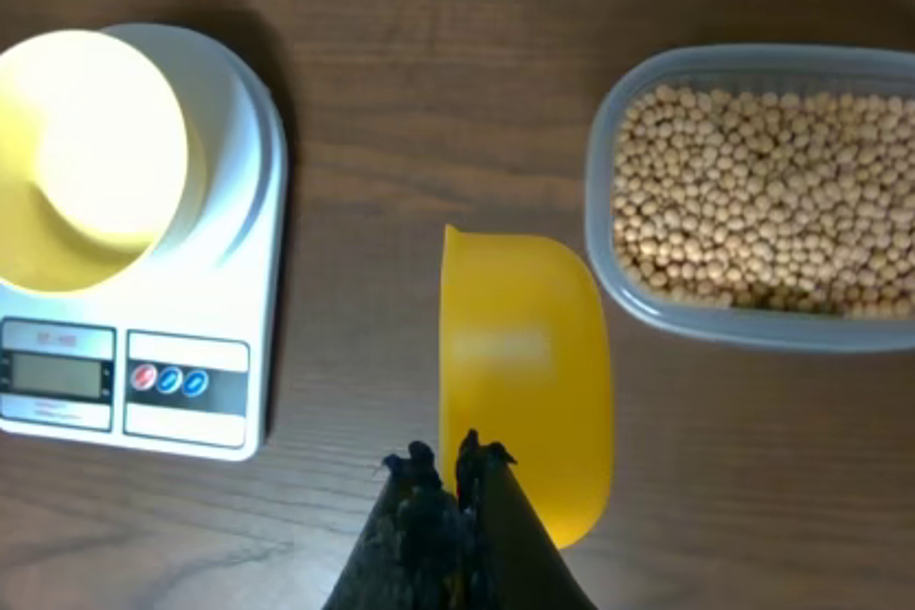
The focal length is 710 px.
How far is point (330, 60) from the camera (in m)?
0.389
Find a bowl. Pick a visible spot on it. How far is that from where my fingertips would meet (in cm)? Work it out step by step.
Where the fingertips would meet: pixel (426, 517), depth: about 9.5 cm
Bowl: pixel (808, 71), depth: about 29.0 cm
Ahead = object depth - fingertip depth = 29.0 - 9.5 = 19.5 cm
Right of the fingertips: about 15.6 cm
Down from the fingertips: about -11.0 cm
Straight-line distance = sqrt(ahead^2 + right^2 + down^2) = sqrt(19.5^2 + 15.6^2 + (-11.0)^2) = 27.3 cm
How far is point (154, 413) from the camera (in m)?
0.367
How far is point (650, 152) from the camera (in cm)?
30.3
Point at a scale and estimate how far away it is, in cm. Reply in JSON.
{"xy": [130, 365], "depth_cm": 36.8}
